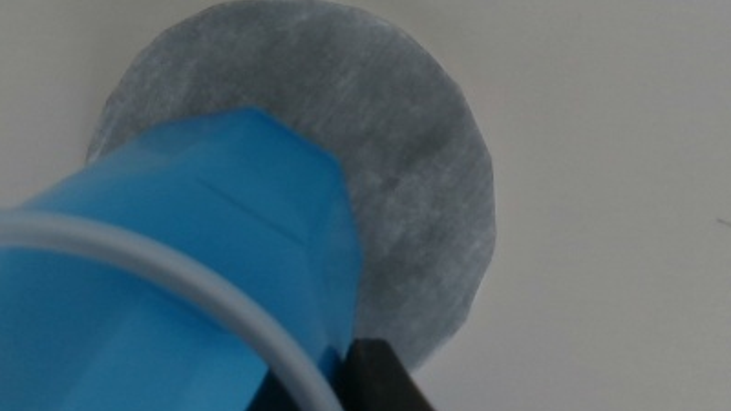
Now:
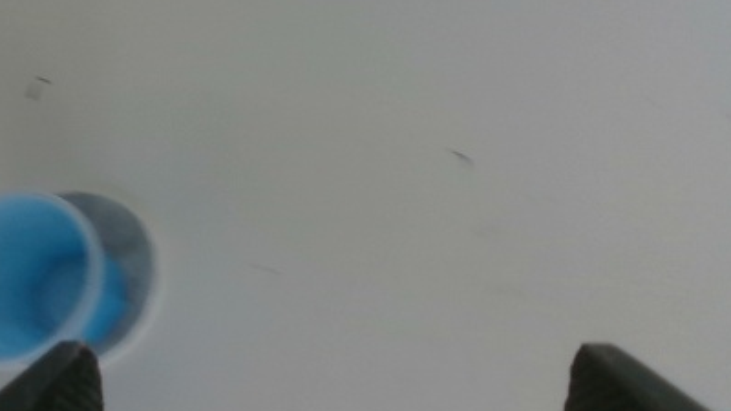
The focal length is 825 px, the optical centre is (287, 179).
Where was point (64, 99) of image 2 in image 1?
out of view
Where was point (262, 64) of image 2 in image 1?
out of view
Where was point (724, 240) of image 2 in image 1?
out of view
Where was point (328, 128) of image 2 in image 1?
out of view
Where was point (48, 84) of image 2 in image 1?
out of view
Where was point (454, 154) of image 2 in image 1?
out of view
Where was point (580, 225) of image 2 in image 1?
out of view
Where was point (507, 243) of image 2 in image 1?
out of view
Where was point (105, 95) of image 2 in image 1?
out of view
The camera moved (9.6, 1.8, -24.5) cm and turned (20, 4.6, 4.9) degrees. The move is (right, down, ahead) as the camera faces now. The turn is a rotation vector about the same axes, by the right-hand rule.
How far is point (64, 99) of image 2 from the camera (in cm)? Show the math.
Match in image 1: out of view, so can't triangulate
Depth by eye ~ 42.9 cm
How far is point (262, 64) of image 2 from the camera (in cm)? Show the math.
Match in image 1: out of view, so can't triangulate
Depth by eye ~ 41.8 cm
